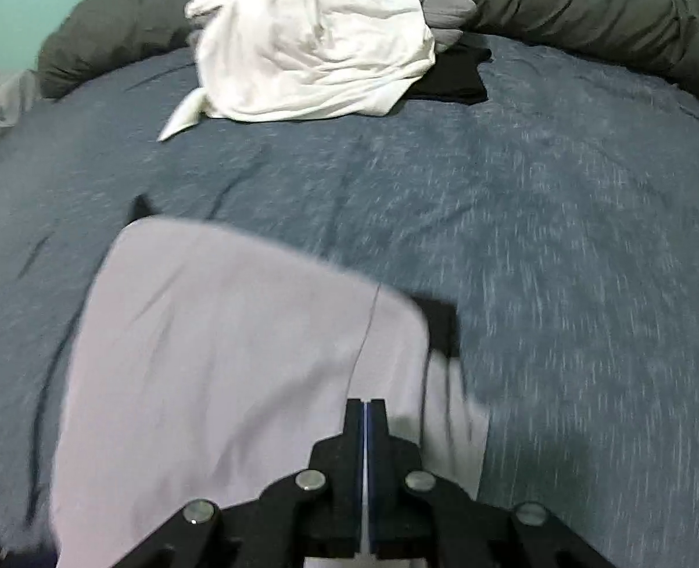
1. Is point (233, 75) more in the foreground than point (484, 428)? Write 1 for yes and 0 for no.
0
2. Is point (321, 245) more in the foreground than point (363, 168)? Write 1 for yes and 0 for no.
1
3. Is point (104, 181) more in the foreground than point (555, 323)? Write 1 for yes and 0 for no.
0
